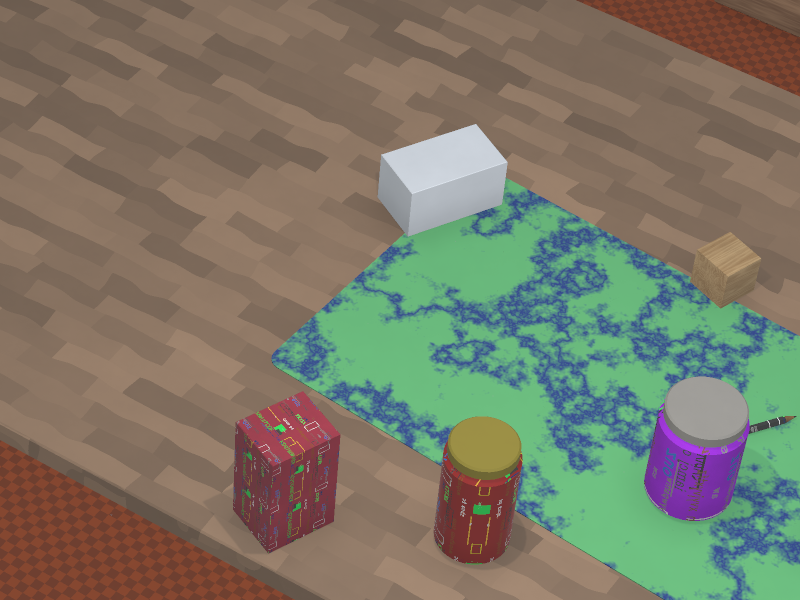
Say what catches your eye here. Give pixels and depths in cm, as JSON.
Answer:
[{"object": "jar", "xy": [478, 490], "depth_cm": 230.1}, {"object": "box", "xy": [442, 179], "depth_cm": 266.7}]

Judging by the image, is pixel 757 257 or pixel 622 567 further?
pixel 757 257

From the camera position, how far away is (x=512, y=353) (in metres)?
2.584

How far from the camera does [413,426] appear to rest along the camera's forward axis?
250.4 cm

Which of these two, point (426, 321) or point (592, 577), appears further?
point (426, 321)

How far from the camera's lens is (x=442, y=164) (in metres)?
2.684

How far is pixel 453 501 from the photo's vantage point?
91.63 inches

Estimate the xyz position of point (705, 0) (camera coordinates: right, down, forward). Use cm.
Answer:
(52.9, -51.8, 427.2)

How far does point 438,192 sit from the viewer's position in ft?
8.759

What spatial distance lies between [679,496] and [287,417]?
397 mm

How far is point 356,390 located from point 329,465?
0.203m

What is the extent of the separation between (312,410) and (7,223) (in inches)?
20.17

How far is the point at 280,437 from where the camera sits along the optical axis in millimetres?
2310

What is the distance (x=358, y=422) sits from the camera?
8.218ft

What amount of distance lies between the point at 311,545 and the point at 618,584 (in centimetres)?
29.9

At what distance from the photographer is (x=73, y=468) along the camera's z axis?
2.449m

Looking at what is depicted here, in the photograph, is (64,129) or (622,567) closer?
(622,567)

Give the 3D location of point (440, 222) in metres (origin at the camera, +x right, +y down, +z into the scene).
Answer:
(0.044, -0.085, 2.707)
